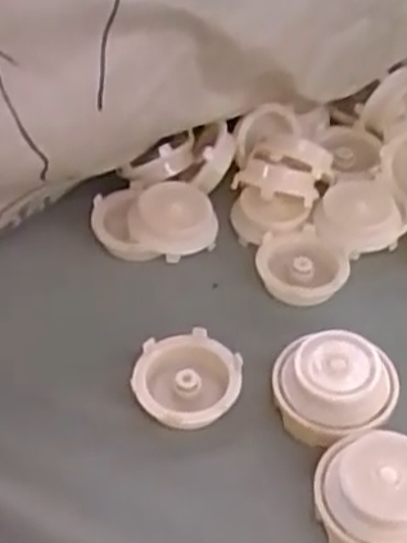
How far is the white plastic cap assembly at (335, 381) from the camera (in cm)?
43.2
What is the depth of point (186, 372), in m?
0.428
